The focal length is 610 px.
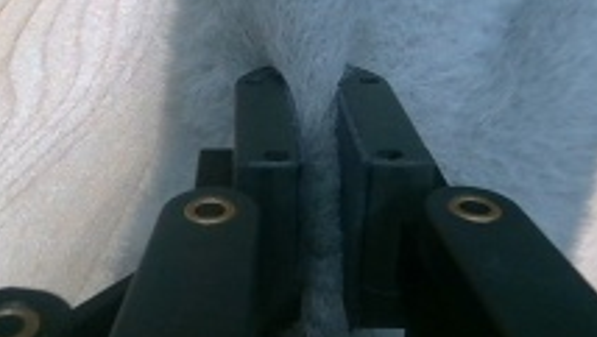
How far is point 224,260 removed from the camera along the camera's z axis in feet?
0.222

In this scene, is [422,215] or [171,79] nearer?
[422,215]

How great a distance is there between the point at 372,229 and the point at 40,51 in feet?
0.293

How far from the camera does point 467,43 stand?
13.4 centimetres

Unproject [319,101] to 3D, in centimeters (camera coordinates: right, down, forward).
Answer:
(0.4, -1.3, 12.0)

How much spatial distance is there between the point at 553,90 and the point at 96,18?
10.2 cm

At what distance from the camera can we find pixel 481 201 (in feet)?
0.257

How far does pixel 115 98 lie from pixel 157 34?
1.7cm

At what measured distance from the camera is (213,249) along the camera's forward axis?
7.0 centimetres

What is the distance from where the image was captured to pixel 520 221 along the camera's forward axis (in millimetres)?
75

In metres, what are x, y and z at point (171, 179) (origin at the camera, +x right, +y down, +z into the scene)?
(-0.027, 0.002, 0.128)

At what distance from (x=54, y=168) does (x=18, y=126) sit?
0.013m

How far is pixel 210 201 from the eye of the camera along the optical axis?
7.9 cm

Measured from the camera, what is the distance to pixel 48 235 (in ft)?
0.408

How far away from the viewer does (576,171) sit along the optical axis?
0.127m

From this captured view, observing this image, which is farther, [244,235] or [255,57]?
[255,57]

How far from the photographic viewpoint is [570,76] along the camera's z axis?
0.433ft

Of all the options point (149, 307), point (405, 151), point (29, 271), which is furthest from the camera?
point (29, 271)

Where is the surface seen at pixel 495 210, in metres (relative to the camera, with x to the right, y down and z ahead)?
(0.024, 0.005, 0.077)

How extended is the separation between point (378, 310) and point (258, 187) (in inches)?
1.00

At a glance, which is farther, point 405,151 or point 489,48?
point 489,48

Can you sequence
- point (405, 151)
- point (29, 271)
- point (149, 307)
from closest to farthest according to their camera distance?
1. point (149, 307)
2. point (405, 151)
3. point (29, 271)

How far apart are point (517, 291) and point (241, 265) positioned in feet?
0.094
